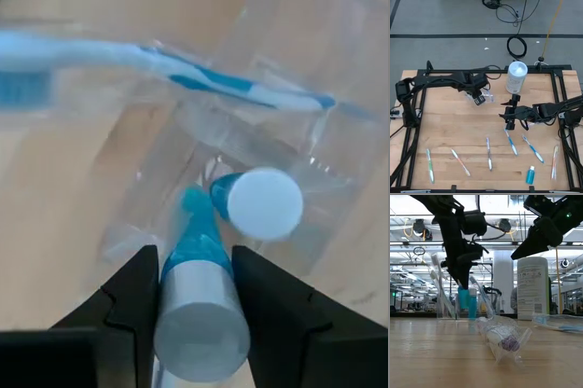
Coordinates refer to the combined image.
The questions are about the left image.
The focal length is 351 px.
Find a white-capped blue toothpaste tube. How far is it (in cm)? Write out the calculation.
Location: (262, 202)
Endpoints: (251, 169), (264, 241)
Apparent size = √((264 - 251)² + (241 - 169)²) = 73 px
Actual size ≈ 2.1 cm
Depth = focal length · actual size / apparent size = 351 · 2.1 / 73 = 10.1 cm
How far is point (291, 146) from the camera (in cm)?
18.8
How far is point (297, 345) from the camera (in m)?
0.063
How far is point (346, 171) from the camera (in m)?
0.186
